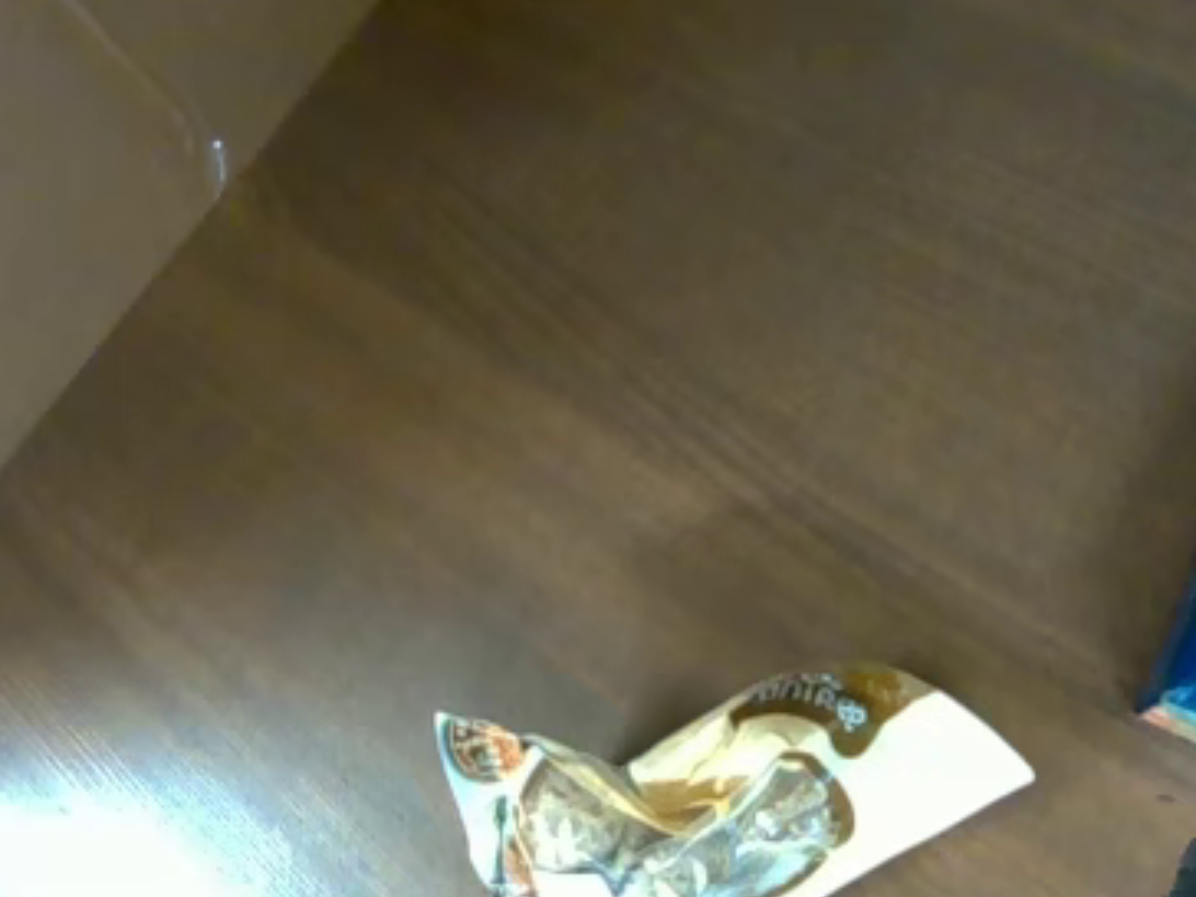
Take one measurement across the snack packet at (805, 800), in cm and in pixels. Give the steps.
Real span ≈ 19.8 cm
Endpoints: (489, 890), (1005, 744)
Span in the image = √((1005 − 489)² + (890 − 744)²) = 536 px
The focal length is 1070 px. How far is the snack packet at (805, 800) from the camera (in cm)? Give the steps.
Distance from the camera = focal length × real span ÷ span in the image = 1070 × 19.8 ÷ 536 = 39.5 cm
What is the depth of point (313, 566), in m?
0.512
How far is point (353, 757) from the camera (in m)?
0.479
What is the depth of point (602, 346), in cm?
51.1
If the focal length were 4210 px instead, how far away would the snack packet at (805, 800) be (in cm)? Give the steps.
Distance from the camera = focal length × real span ÷ span in the image = 4210 × 19.8 ÷ 536 = 155.5 cm
